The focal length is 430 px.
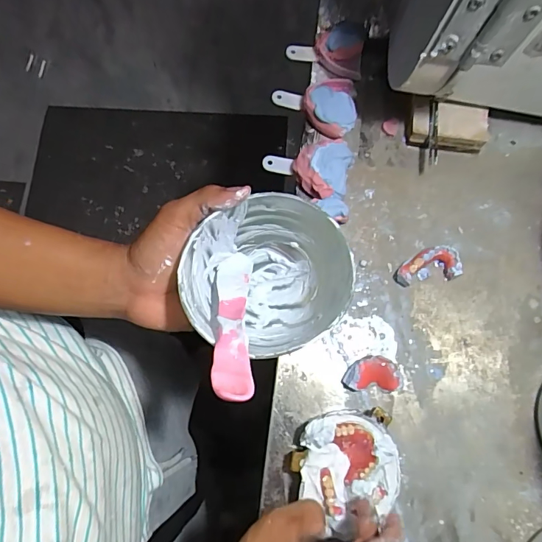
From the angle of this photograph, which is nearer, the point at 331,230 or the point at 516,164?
the point at 331,230

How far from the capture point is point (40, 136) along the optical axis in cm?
147.8

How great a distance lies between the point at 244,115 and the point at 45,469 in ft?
4.506

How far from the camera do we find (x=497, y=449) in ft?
1.385

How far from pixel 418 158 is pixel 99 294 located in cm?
38.0

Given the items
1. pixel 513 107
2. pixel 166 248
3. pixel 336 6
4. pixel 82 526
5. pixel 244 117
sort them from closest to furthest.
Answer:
pixel 82 526
pixel 166 248
pixel 513 107
pixel 336 6
pixel 244 117

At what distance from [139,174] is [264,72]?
562 mm

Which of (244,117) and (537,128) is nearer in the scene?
(537,128)

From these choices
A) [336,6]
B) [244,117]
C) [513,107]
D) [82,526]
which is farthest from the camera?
[244,117]

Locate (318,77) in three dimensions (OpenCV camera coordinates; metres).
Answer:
(0.060, -0.244, 0.537)

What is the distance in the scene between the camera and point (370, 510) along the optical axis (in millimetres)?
349

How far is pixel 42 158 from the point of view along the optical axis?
145.8cm

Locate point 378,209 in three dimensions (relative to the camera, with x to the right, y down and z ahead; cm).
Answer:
(12.4, -7.1, 48.9)

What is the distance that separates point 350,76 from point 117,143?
3.717ft

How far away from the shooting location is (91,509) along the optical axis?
0.261 metres

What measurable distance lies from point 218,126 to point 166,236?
4.019 feet

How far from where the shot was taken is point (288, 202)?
343mm

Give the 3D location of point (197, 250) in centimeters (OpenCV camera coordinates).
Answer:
(-5.9, -1.6, 34.0)

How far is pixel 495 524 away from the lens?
0.405m

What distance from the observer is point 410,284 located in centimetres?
46.5

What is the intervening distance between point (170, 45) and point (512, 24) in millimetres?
1588

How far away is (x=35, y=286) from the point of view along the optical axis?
1.078 feet

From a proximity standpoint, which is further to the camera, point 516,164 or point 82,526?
point 516,164
